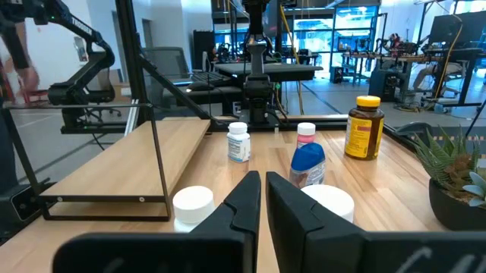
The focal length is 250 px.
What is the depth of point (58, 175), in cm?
50.4
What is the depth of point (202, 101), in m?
1.13
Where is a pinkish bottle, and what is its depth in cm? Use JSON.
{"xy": [306, 128], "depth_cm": 53.9}
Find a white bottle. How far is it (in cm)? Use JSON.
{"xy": [238, 136], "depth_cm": 54.2}
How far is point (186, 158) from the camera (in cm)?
48.4
